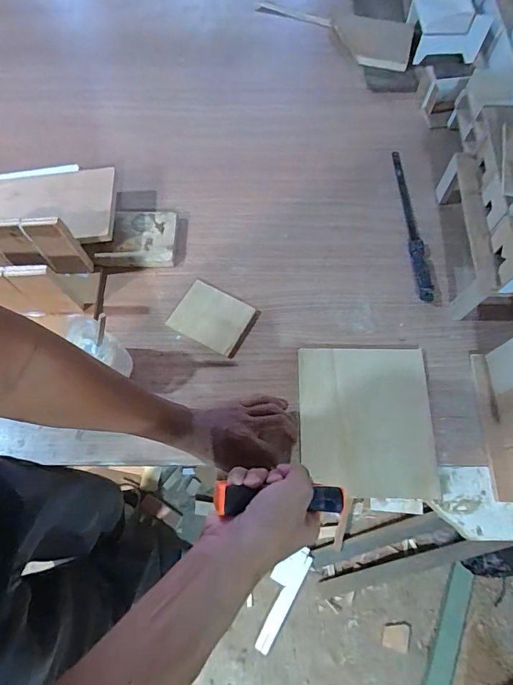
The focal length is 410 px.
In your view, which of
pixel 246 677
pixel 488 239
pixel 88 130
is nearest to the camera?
pixel 488 239

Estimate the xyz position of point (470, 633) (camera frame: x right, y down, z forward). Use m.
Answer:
(0.562, 0.764, 1.065)

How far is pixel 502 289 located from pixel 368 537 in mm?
884

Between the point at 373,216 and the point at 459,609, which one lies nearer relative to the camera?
the point at 373,216

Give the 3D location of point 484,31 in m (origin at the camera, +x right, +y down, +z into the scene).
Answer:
(0.418, -0.570, 0.743)

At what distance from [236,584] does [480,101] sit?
2.662ft

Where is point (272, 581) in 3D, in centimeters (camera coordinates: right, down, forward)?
(4.5, 66.0, 112.2)

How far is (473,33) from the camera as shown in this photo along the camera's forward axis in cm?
73.9

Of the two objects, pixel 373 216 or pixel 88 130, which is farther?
pixel 88 130

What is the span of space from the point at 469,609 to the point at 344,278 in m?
1.015

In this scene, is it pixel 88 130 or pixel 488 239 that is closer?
pixel 488 239

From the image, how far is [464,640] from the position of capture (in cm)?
106.3

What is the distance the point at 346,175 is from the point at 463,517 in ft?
1.817

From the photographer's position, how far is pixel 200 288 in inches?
24.63

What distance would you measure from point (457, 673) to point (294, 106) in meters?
1.392

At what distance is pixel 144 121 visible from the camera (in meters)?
0.752

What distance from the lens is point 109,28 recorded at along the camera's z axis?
34.31 inches

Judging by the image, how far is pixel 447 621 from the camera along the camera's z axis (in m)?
1.070

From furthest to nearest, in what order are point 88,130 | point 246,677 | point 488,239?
point 246,677, point 88,130, point 488,239

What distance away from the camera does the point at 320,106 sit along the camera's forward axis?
2.489ft

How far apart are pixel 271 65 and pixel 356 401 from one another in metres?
0.679

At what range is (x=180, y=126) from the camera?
0.758 m

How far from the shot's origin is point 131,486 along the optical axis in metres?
1.224
